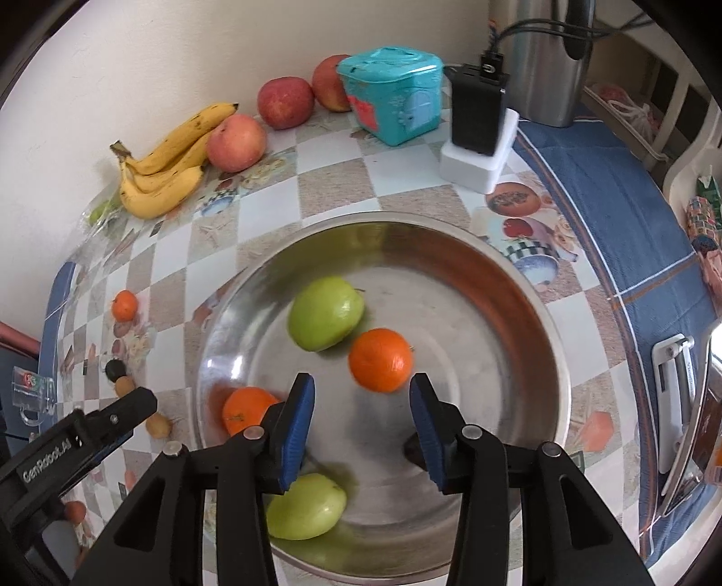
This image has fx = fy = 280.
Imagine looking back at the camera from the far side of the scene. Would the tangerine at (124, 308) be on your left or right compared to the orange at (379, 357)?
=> right
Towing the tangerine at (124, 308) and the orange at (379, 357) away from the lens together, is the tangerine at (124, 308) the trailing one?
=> no
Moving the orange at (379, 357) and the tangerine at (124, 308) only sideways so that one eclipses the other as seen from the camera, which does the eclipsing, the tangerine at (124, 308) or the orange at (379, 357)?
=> the orange
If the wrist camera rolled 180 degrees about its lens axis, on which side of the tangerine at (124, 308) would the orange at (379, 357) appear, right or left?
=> left
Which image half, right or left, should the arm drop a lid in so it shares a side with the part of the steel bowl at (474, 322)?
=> right
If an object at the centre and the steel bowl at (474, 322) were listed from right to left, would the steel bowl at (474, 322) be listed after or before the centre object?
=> before
